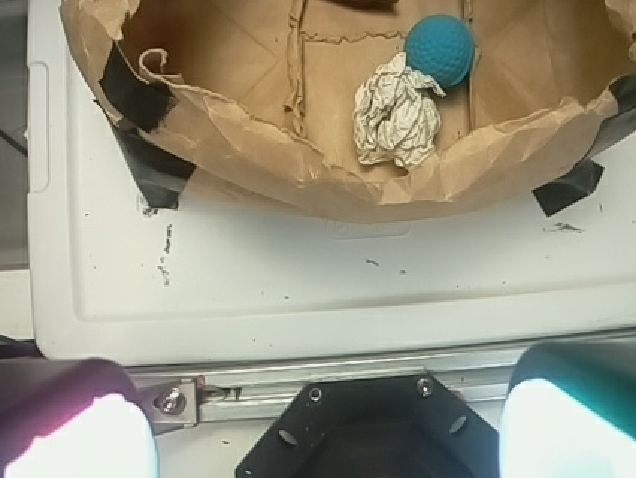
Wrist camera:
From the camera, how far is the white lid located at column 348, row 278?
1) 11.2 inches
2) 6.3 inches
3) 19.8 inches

1

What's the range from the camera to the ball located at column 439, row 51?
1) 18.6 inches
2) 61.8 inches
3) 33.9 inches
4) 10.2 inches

4

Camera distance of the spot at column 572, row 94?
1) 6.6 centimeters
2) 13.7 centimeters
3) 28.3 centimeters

3

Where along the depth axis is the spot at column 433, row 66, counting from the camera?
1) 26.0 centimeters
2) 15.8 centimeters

1

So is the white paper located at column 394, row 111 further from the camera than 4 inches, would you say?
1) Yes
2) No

1

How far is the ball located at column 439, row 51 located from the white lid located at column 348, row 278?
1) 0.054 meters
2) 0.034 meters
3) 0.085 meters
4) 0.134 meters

4

